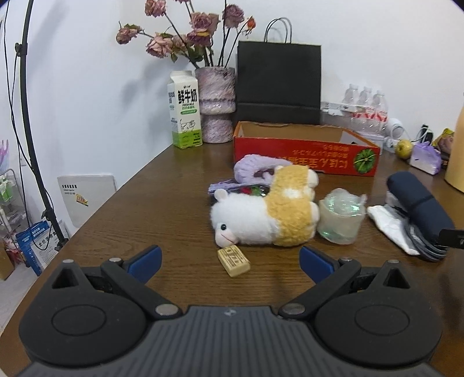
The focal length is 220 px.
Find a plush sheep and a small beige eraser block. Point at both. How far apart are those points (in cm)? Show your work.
Plush sheep: pixel (284, 217), depth ≈ 20.7 cm
Small beige eraser block: pixel (235, 263), depth ≈ 19.9 cm
Offset in the image plane ≈ 6.4 cm
Depth offset = 20.7 - 19.9 = 0.8 cm
Total distance = √(offset in the image plane² + depth offset²) = √(6.4² + 0.8²) = 6.4 cm
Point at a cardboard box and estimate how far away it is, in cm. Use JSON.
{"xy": [331, 149], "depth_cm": 40.2}
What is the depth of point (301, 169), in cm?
24.7
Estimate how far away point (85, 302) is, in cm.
5.2
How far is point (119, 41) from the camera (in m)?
0.460
